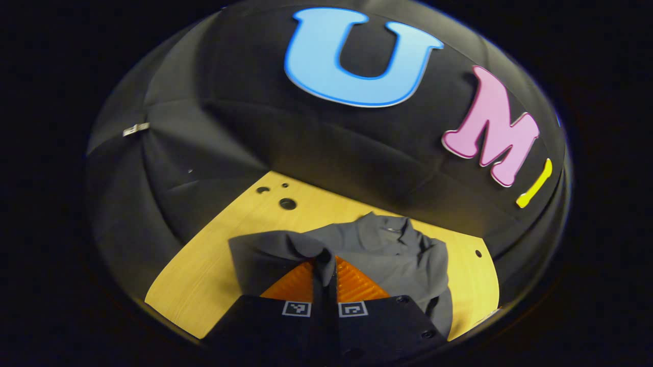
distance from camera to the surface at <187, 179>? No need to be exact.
I'd estimate 42 cm.
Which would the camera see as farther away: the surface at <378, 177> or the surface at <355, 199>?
The surface at <355, 199> is farther.
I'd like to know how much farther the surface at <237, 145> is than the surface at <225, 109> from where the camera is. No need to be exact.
Roughly 9 cm.
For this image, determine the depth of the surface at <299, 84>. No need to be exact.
It's 28 cm away.
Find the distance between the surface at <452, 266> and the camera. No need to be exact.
It's about 38 cm away.
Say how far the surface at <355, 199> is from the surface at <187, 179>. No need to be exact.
Approximately 59 cm.
